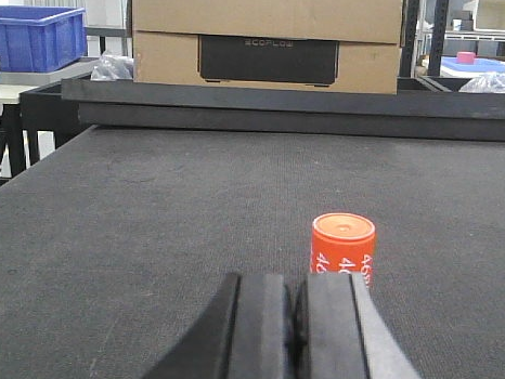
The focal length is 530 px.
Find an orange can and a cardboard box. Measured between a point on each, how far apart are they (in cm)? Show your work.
Orange can: at (342, 248), depth ≈ 36.7 cm
Cardboard box: at (268, 22), depth ≈ 86.9 cm
Offset in the image plane ≈ 28.9 cm
Depth offset = 86.9 - 36.7 = 50.2 cm
Distance = √(offset in the image plane² + depth offset²) = √(28.9² + 50.2²) = 57.9 cm
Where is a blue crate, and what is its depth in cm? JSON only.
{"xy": [17, 38], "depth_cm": 129.2}
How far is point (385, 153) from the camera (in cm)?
82.6
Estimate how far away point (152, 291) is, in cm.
42.2
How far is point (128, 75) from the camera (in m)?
1.25
